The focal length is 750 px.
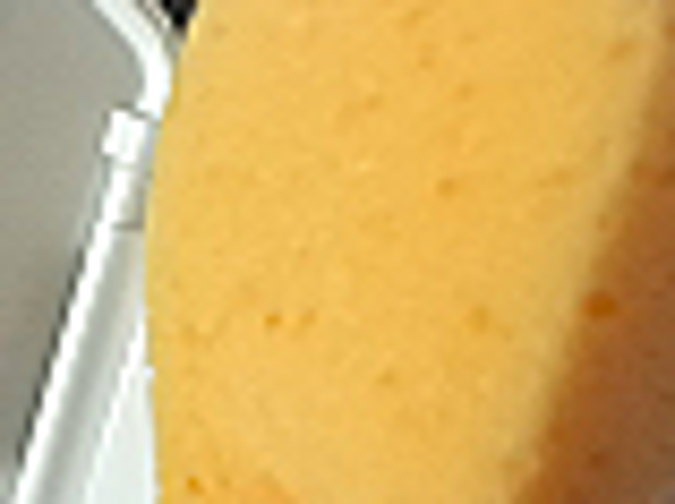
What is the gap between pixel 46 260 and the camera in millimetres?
278

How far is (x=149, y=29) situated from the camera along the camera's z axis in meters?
0.264

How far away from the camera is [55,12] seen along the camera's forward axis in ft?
0.848

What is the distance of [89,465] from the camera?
27.9 centimetres

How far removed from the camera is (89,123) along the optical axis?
27.3 cm

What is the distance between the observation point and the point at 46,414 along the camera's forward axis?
0.912ft

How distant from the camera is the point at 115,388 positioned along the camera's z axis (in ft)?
0.903

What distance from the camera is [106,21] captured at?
26.6cm
